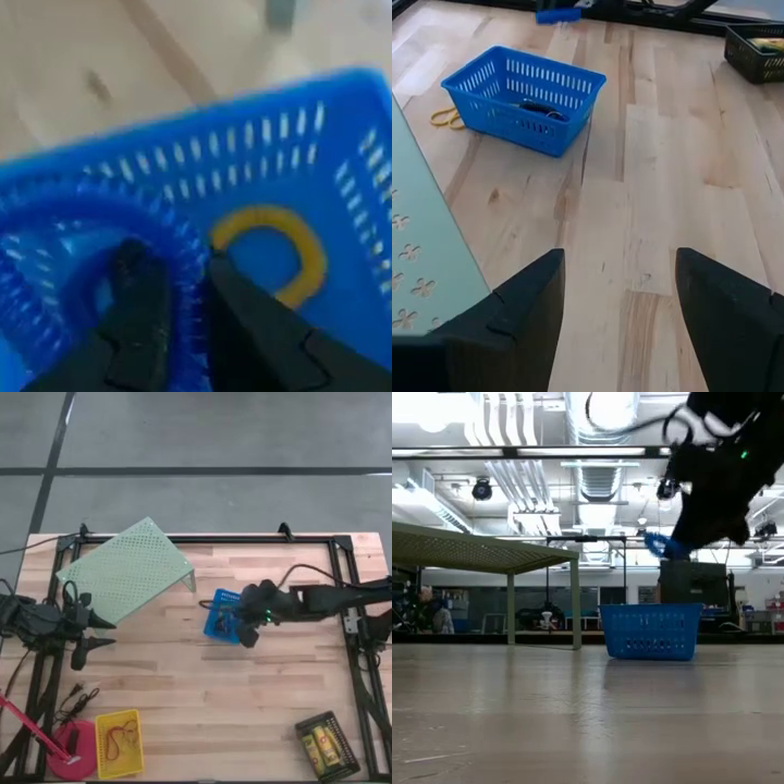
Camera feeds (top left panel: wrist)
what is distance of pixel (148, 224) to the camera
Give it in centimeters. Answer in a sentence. From the viewpoint of this photo, pixel (148, 224) is 10.5 cm away.
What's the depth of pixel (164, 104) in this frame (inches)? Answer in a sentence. In camera coordinates, pixel (164, 104) has a depth of 10.5 in.
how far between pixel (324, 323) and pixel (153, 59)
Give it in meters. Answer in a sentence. The estimated distance from pixel (153, 59) to pixel (324, 323) is 0.155 m.
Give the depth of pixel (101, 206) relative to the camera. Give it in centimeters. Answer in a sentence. In this image, the depth of pixel (101, 206) is roughly 10.5 cm.
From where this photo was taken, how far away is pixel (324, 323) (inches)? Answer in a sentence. Looking through the camera, pixel (324, 323) is about 8.7 in away.
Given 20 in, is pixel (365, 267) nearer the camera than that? yes
